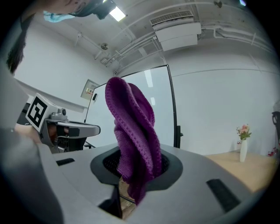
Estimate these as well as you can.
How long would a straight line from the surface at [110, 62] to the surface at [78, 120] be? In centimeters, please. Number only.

196.1

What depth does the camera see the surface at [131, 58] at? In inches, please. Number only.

70.0

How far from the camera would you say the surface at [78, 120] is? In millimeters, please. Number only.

1309

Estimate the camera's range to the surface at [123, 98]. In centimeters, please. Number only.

7.2

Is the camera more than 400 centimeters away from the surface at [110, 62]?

no

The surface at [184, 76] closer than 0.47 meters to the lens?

no

